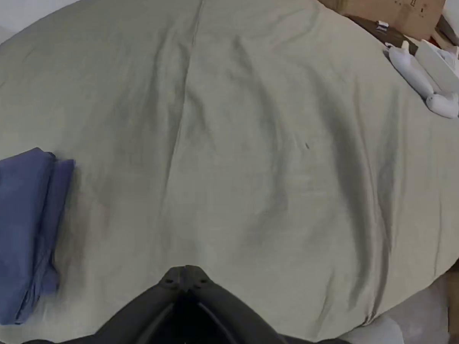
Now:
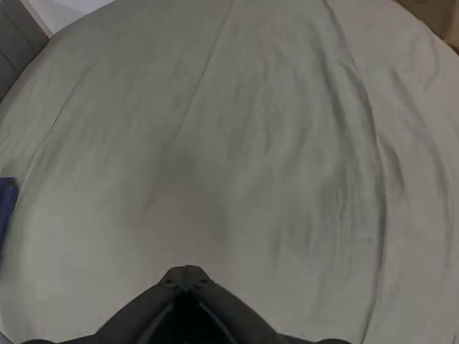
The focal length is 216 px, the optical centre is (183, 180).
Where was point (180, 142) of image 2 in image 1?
[41, 126]
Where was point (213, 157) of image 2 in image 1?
[56, 132]
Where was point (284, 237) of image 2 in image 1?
[86, 177]
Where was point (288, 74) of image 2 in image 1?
[128, 63]
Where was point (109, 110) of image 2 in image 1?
[8, 113]
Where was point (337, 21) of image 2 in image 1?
[202, 12]
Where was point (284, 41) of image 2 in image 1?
[139, 38]
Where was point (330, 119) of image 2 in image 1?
[146, 88]
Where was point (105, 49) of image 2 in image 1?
[19, 65]
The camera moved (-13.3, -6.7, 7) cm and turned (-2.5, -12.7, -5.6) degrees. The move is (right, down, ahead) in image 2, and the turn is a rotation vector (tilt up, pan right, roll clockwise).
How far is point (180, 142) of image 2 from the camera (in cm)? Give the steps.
In image 1: (41, 126)
Lens distortion: too large to triangulate
Depth by eye ≈ 23.3 cm
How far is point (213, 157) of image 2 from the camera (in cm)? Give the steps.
In image 1: (56, 132)
Lens distortion: too large to triangulate
Depth by eye ≈ 21.2 cm
